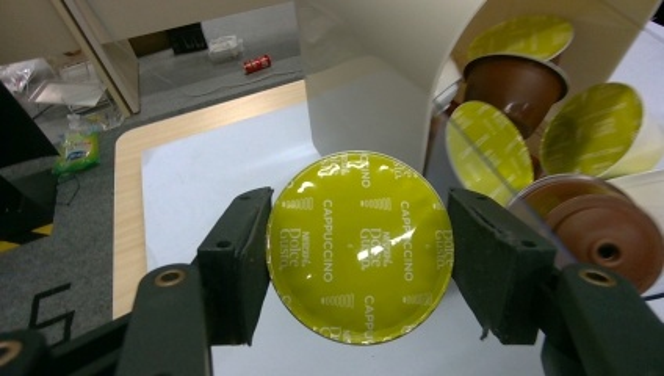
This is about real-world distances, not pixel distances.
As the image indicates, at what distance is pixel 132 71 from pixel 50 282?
107.7 centimetres

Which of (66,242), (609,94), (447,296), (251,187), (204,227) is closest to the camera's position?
(609,94)

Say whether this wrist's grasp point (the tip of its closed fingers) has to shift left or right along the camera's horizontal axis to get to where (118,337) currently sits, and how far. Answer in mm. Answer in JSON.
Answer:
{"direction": "left", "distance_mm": 50}

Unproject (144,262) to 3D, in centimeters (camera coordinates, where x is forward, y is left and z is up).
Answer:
(30.3, 16.8, -6.6)

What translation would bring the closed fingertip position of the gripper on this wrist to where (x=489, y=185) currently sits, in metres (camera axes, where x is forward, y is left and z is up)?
(0.026, -0.055, 0.009)

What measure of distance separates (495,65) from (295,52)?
172.3 cm

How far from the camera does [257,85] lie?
1.575 metres

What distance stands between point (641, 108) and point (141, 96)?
1.800m

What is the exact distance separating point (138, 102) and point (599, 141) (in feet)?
5.754

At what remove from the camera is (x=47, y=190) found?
118.1 cm

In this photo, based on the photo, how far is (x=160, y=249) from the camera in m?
0.292

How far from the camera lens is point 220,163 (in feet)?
1.166

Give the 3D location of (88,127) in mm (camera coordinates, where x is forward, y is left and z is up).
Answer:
(1437, 1039, 259)

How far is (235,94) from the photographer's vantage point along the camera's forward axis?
60.40 inches

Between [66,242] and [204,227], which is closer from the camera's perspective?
[204,227]

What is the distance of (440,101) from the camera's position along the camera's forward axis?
178 millimetres

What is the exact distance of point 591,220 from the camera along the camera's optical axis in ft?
0.389

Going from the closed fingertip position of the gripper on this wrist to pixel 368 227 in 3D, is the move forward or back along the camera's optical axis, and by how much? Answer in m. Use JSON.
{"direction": "back", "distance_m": 0.033}

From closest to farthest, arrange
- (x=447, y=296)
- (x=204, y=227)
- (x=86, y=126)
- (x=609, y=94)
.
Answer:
(x=609, y=94) → (x=447, y=296) → (x=204, y=227) → (x=86, y=126)

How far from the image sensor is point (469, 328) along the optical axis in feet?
0.774

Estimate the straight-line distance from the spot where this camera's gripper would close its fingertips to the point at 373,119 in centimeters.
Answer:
9.5

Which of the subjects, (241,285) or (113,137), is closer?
(241,285)

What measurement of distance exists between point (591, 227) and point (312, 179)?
10.2 cm

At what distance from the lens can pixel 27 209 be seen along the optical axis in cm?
110.4

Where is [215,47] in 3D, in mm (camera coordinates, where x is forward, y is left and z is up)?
(1681, 581, 698)

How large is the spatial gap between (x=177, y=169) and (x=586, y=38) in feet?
1.151

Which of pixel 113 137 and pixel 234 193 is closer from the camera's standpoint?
pixel 234 193
